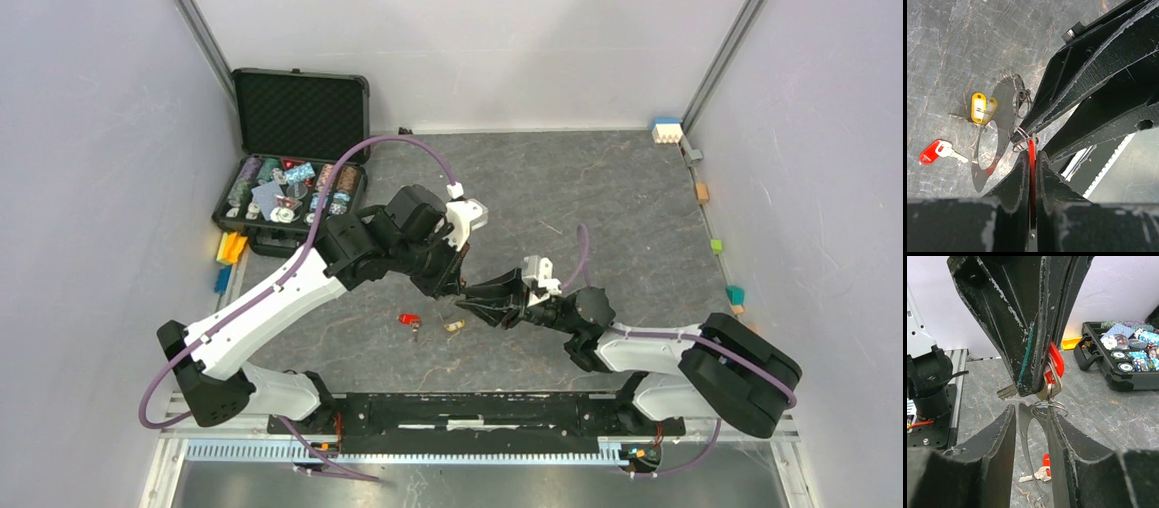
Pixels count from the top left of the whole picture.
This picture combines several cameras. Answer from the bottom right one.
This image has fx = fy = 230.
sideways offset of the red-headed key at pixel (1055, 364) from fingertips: Right: 13 mm
